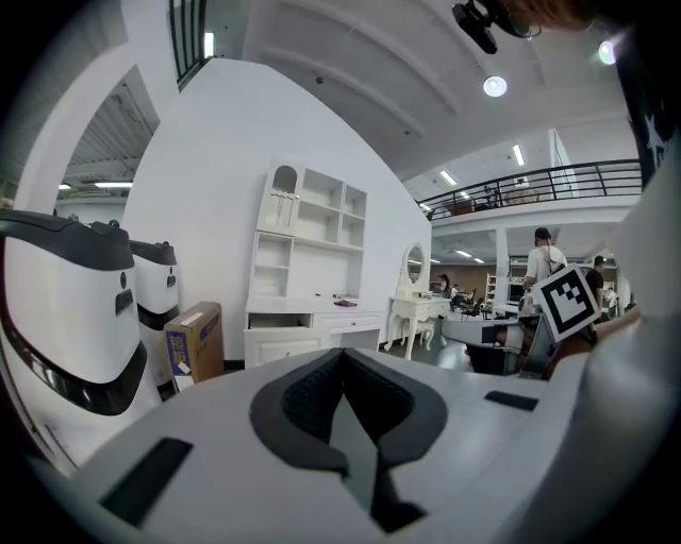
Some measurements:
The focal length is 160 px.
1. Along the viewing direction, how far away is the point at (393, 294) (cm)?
213.7 cm.
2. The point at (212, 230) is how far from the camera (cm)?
110.4 cm.
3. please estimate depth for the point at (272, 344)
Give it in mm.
615 mm.
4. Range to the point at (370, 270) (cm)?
190.4 cm.
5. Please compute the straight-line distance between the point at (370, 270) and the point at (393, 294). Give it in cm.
54.5 cm.
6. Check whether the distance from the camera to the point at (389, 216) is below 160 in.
Yep.
